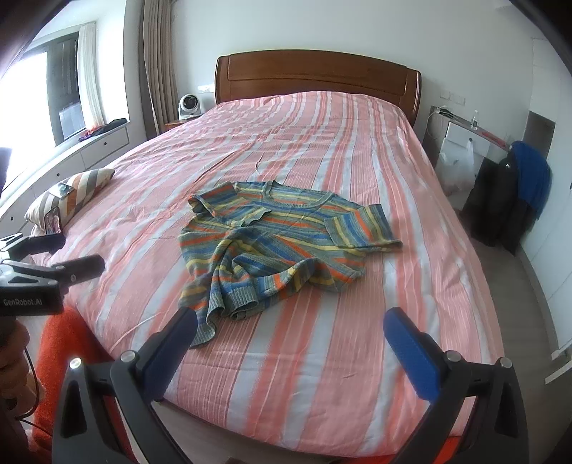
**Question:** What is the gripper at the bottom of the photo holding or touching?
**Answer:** The gripper is open and isn't holding anything.

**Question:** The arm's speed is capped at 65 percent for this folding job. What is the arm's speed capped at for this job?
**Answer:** The arm's speed is capped at 65 percent.

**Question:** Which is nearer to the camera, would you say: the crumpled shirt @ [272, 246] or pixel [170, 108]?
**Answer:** I'd say the crumpled shirt @ [272, 246].

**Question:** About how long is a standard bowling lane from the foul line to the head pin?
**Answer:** It is about 60 feet, or roughly 18 metres, long.

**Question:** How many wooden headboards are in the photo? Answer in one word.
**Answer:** One

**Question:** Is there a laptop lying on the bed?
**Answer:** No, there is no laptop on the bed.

